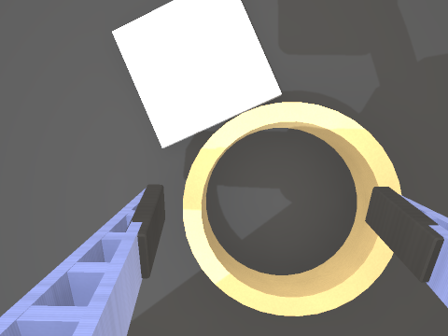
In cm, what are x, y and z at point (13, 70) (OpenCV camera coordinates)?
(-11.6, -5.4, 15.2)

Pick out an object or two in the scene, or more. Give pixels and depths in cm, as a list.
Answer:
- tile (195, 66): 14.6 cm

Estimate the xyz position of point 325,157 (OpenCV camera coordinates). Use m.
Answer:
(0.051, -0.005, 0.150)

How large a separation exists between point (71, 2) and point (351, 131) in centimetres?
15.6

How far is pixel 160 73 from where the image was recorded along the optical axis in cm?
14.6

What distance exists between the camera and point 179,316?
0.15m

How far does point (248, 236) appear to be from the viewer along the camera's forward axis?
152 millimetres

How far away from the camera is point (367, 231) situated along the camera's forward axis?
0.445 feet

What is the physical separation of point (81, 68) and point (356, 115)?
14.5 cm

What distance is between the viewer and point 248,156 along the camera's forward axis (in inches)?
5.93

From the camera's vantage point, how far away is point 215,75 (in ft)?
0.48

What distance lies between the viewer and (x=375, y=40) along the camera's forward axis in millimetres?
148

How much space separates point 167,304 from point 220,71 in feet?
0.41

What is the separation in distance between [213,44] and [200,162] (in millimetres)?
63

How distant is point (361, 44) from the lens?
148 mm
